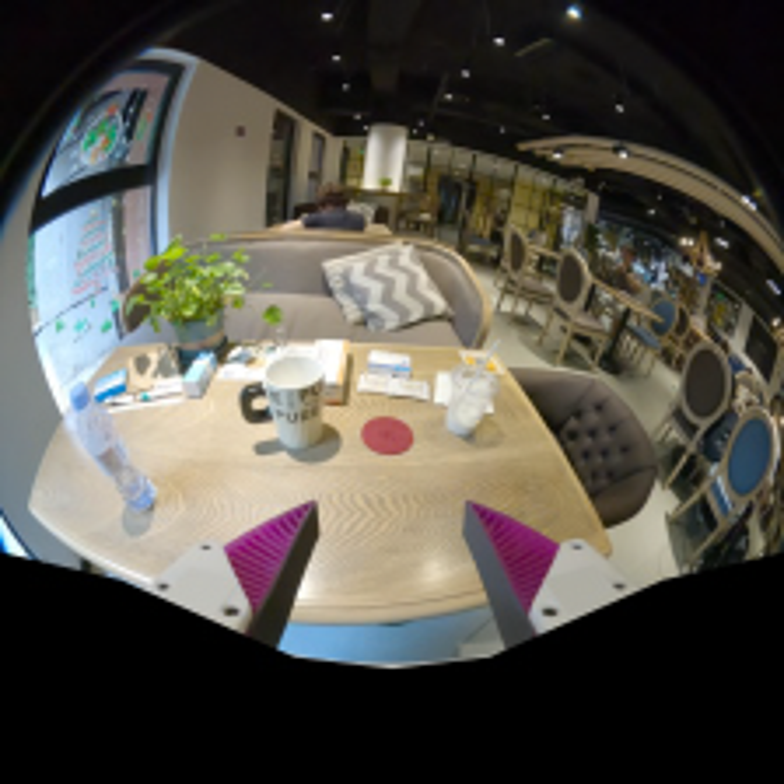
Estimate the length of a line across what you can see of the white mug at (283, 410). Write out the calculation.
Physical span ≈ 13.1 cm
Endpoints: (283, 358), (283, 442)
Span in the image = 442 − 358 = 84 px
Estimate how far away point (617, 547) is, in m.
1.101
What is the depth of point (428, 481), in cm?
45.5
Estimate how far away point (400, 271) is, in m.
1.358
